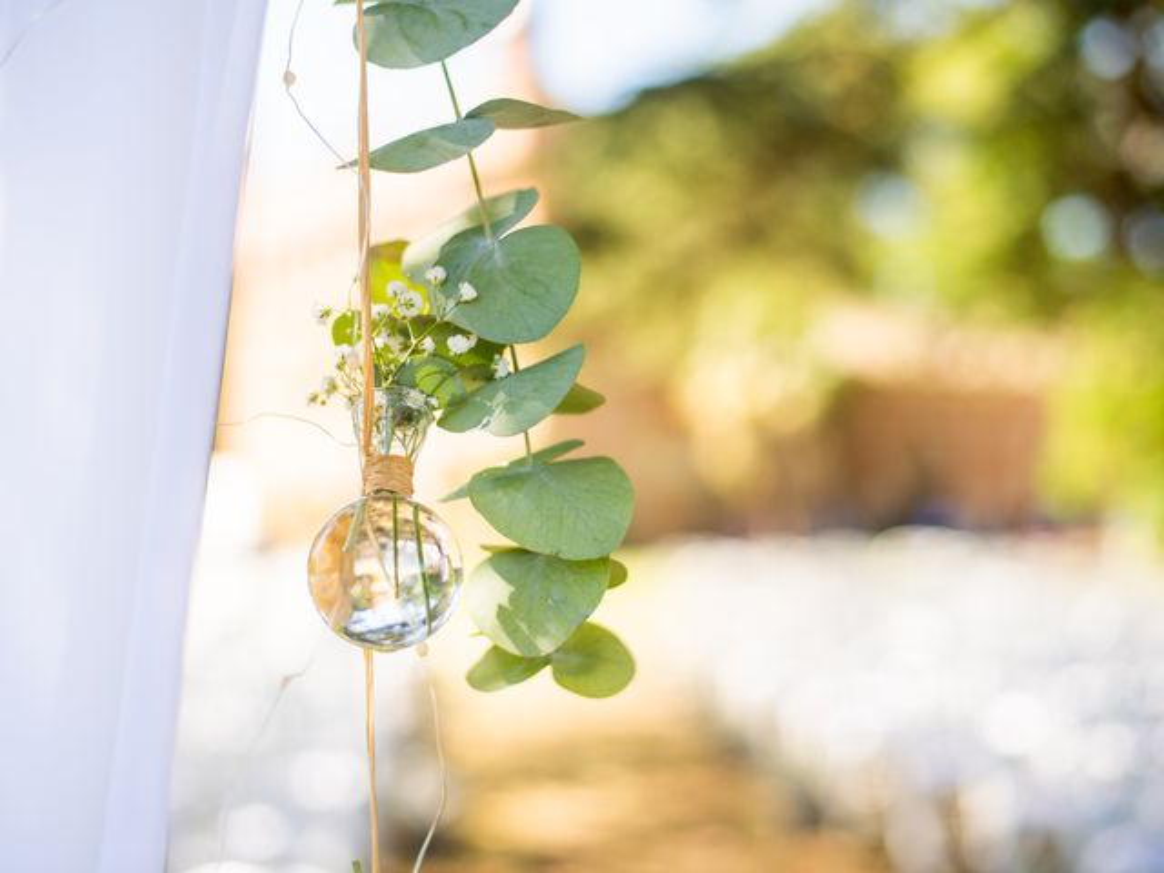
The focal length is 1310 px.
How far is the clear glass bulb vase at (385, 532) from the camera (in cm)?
73.2
